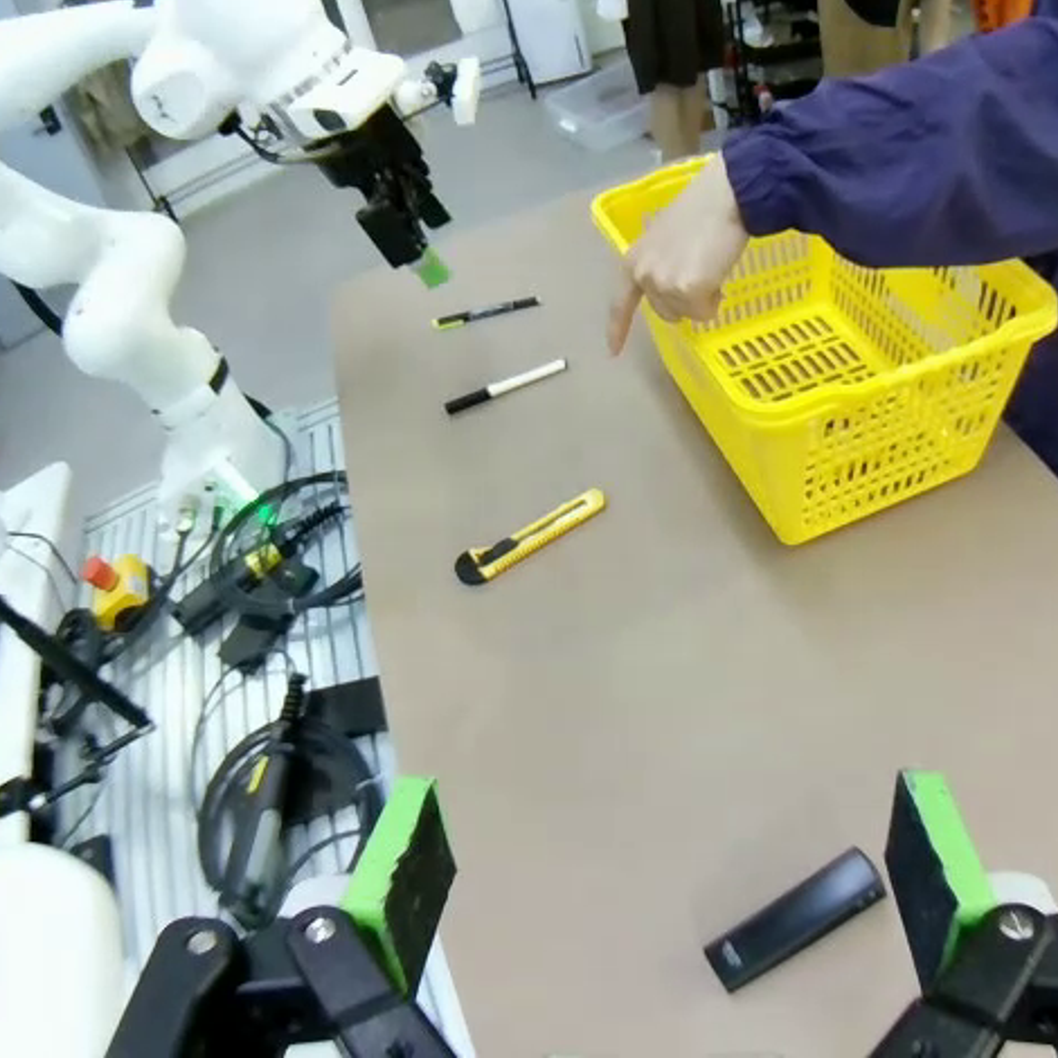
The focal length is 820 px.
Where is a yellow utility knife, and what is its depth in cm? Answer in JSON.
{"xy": [482, 563], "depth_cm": 68.7}
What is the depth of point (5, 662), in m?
0.84
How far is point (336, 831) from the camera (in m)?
0.71
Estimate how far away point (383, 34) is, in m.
3.48
